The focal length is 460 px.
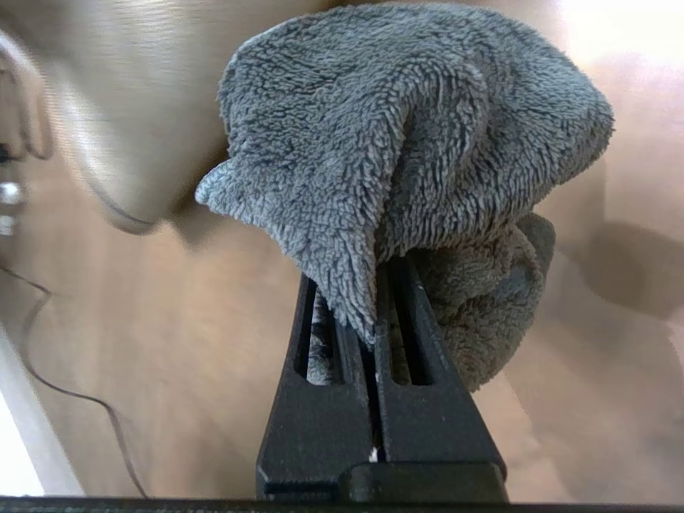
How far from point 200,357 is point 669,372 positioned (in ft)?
1.682

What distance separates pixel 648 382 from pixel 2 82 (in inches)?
56.21

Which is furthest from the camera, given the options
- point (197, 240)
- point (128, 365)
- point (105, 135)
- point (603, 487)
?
point (128, 365)

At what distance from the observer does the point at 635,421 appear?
29.8cm

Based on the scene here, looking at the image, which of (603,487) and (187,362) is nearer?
(603,487)

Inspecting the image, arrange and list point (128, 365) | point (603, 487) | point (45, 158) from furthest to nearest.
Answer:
point (45, 158) > point (128, 365) > point (603, 487)

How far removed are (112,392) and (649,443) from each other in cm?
87.7

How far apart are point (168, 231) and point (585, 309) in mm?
501

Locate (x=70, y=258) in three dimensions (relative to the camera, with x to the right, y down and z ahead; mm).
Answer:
(-567, 4, 928)

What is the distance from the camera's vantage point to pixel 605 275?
287 millimetres

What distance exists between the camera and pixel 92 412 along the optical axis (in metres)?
0.983

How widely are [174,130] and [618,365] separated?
41.1 cm

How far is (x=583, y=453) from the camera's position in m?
0.326

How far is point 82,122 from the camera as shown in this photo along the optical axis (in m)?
0.416

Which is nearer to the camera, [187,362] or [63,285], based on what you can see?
[187,362]

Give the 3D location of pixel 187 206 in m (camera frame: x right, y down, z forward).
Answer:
(-0.193, -0.062, 0.564)

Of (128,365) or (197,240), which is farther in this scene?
(128,365)

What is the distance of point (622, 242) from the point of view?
0.908 feet

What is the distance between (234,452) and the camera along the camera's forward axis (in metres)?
0.596

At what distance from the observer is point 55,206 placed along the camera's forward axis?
3.168 ft

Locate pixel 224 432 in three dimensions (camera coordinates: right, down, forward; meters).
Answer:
(-0.160, 0.236, 0.607)

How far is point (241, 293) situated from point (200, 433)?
10.64 inches

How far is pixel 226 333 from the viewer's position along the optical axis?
1.835ft
